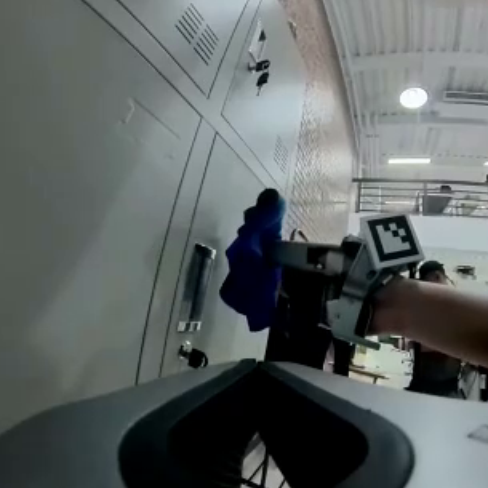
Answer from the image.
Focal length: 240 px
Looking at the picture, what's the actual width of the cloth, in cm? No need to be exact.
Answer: 7 cm.
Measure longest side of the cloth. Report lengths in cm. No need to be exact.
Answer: 16 cm.
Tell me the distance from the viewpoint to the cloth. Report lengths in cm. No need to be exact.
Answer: 28 cm.
